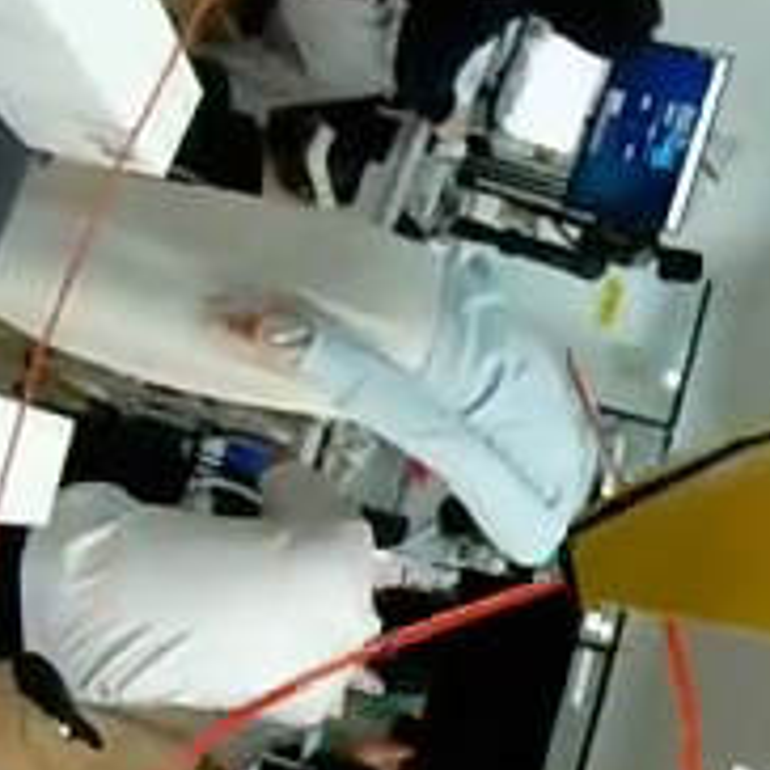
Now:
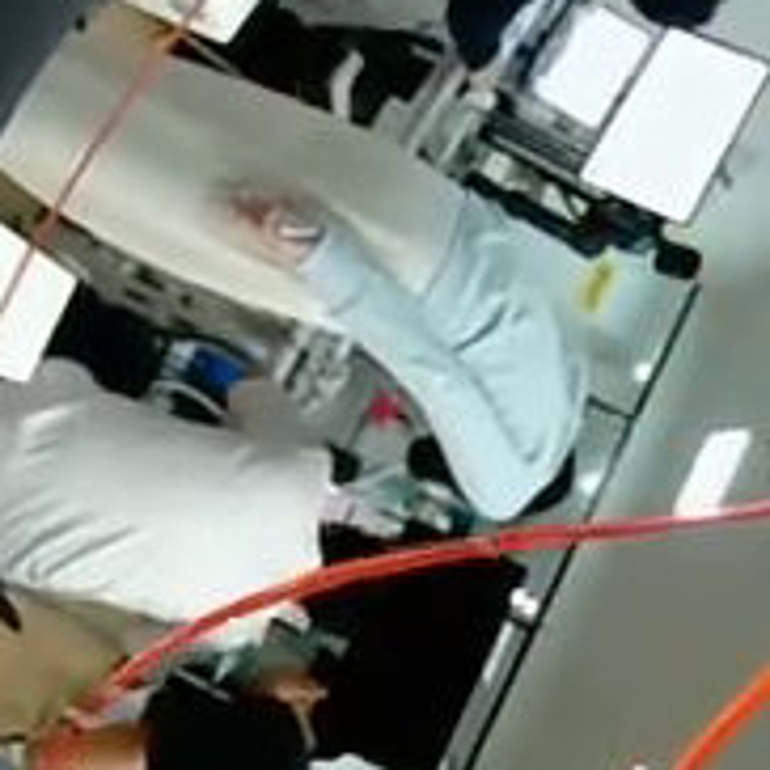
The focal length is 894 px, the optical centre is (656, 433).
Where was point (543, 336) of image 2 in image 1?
[546, 385]
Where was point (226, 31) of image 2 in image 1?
[162, 163]
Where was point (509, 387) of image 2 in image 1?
[521, 440]
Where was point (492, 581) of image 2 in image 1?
[562, 611]
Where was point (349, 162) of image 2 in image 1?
[325, 256]
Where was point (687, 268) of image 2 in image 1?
[692, 270]
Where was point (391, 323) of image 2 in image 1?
[396, 404]
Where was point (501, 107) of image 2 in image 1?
[476, 151]
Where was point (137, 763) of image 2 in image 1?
out of view
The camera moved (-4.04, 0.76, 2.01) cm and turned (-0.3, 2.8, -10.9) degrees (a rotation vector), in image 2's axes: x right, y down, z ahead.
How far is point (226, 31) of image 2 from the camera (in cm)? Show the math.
In image 1: (162, 163)
Lens distortion: too large to triangulate
Depth by eye ≈ 41.0 cm
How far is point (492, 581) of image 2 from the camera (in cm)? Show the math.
In image 1: (562, 611)
Lens distortion: small
With the camera's turn undone = (562, 611) rotated by (0.3, -2.8, 10.9) degrees = (486, 582)
Disparity in x = 486 - 492 = -6 px, too small to triangulate
Depth by eye ≈ 221.3 cm
